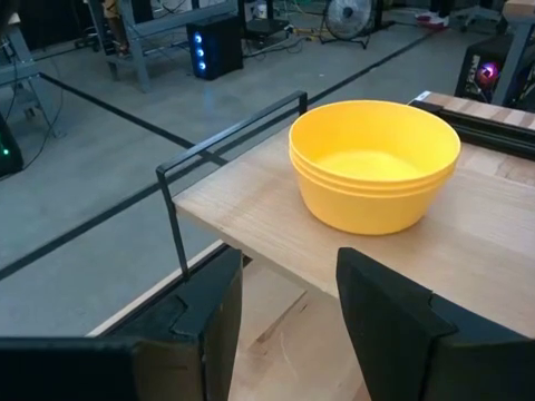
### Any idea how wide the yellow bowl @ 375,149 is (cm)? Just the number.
10.1

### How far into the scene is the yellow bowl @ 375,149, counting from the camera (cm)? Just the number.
31.2

